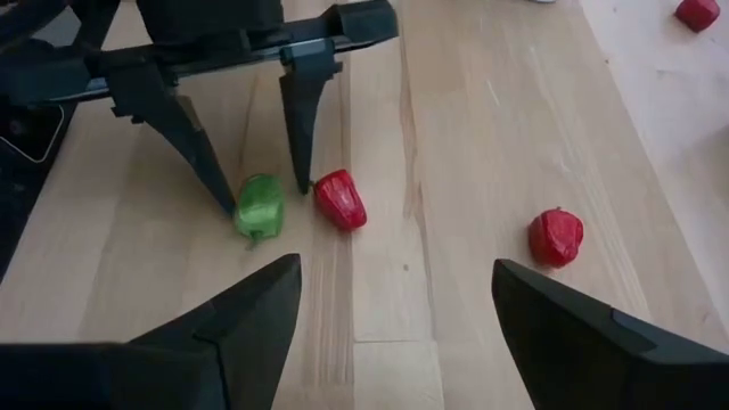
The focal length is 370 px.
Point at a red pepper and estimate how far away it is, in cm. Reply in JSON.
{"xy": [337, 199], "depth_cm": 21.6}
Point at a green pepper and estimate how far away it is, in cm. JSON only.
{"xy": [259, 212], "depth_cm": 21.2}
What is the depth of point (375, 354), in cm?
20.1
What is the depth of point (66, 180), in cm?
22.3
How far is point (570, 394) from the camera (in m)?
0.072
